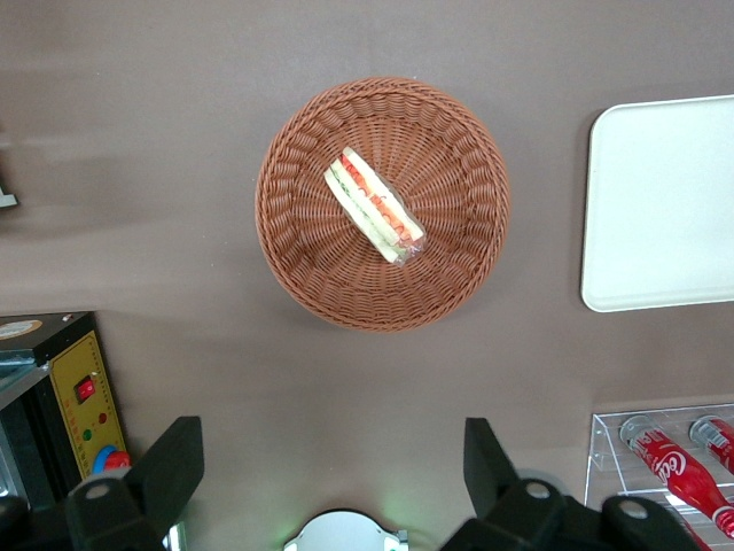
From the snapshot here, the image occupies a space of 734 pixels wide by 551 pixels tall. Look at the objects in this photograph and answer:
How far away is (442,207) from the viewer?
55.1 cm

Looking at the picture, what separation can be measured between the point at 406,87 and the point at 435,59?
0.263 feet

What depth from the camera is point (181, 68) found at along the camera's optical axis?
0.509m

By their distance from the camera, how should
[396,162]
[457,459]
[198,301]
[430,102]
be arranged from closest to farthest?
[430,102] < [396,162] < [198,301] < [457,459]

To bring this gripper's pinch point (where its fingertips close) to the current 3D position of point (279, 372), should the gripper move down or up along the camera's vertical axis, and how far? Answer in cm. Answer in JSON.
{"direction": "down", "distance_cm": 7.7}

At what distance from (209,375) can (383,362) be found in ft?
0.815

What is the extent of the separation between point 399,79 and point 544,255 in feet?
0.962

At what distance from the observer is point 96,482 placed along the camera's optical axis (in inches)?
4.28

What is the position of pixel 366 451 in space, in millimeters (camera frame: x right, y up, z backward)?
(-6, -259, -676)

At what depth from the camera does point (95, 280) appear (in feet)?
1.915

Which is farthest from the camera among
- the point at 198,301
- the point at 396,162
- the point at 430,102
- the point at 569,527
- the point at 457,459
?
the point at 457,459

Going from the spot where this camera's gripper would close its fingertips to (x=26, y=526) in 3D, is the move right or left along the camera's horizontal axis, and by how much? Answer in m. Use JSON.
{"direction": "left", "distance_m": 0.065}

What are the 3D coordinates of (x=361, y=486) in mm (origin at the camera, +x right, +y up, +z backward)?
(-13, -321, -696)

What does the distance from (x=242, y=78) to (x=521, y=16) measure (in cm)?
32.6

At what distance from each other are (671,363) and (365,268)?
0.469 meters

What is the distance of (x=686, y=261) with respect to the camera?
591mm

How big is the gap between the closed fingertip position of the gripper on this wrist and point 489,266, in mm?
405

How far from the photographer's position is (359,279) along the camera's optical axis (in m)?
0.577

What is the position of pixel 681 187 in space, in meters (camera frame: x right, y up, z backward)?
(0.396, 0.119, -0.561)

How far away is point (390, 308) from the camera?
567 mm

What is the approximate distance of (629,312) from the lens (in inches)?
24.21

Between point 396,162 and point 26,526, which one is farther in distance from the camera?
point 396,162

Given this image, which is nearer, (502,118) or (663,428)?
(502,118)

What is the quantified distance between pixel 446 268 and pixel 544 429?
0.311 m

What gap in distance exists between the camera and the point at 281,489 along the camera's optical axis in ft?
2.278

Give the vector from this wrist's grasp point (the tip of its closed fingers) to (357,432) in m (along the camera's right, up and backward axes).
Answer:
(-0.007, -0.173, -0.501)
